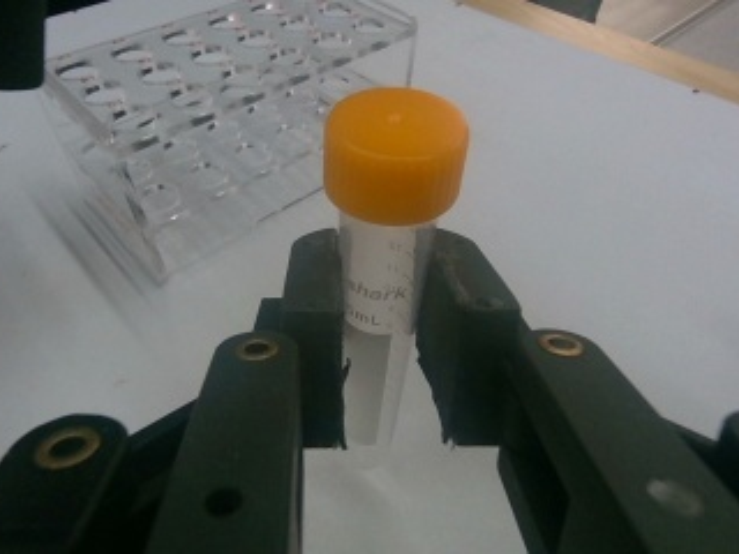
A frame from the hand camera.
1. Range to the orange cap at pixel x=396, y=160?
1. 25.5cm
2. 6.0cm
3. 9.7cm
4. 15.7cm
2
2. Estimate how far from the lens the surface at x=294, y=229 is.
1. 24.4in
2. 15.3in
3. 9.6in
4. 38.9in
3
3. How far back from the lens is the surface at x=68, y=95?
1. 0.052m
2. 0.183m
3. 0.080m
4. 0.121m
2
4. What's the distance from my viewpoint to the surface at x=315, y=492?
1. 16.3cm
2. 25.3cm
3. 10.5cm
1
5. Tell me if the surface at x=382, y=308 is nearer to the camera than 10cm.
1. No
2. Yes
2
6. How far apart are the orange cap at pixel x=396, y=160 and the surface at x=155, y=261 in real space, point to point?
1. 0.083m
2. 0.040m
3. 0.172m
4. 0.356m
3
